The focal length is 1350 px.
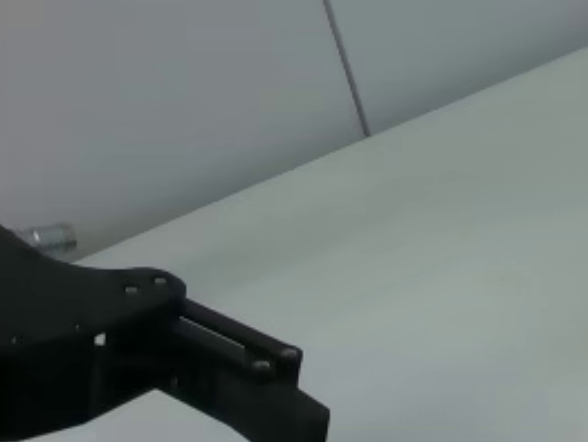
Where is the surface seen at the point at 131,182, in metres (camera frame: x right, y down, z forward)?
(-0.102, -0.024, 0.857)

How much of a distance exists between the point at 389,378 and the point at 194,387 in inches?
9.48

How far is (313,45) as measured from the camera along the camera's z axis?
33.78 inches

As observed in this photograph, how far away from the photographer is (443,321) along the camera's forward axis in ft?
2.038

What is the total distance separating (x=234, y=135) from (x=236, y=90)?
0.097 feet

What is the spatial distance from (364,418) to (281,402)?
235 millimetres

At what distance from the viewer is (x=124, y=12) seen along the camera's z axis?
0.819 meters

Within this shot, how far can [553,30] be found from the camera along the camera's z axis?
0.897 m

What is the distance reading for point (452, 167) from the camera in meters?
0.776

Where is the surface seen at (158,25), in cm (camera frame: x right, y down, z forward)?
(-8.2, -11.8, 82.7)

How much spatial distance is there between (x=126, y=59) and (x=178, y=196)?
0.310 feet

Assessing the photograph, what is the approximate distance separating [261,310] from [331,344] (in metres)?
0.066

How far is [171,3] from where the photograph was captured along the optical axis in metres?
0.824

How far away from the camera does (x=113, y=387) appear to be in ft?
1.155

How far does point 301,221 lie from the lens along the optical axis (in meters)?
0.777

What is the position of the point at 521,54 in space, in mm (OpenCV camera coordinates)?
(151, -110, 897)

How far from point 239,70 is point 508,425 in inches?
15.07

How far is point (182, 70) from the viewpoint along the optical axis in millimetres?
841
